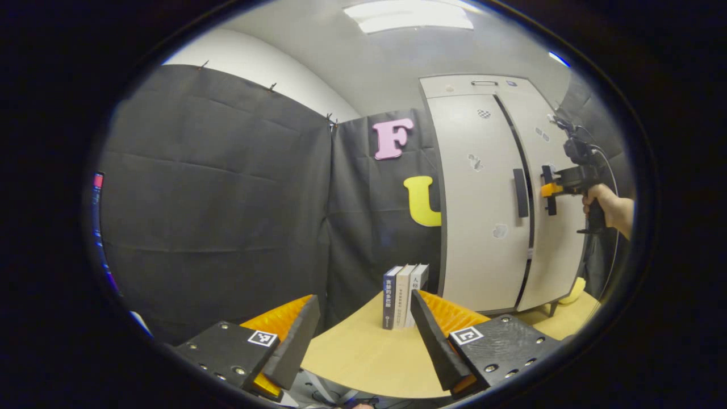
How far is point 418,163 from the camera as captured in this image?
102.8 cm

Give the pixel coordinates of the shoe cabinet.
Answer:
(477, 227)

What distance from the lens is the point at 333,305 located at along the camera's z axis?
45.33 inches

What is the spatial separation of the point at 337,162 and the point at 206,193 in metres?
0.883

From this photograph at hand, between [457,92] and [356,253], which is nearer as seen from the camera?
[457,92]

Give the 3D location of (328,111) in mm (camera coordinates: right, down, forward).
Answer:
(-391, -1291, 1836)

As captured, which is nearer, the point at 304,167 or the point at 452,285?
the point at 452,285

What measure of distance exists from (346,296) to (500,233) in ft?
3.552

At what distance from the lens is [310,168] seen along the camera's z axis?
1092mm

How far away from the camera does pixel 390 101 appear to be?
7.754 feet

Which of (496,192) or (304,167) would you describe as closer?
(496,192)

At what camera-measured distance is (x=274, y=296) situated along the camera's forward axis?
758 mm

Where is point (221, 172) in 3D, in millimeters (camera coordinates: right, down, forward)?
(-613, -172, 608)

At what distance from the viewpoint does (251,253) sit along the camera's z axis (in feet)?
2.340

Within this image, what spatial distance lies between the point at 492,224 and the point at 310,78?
230.0cm

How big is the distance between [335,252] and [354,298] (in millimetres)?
403

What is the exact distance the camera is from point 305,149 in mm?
1069

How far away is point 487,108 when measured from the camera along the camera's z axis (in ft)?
1.306

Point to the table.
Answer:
(363, 363)
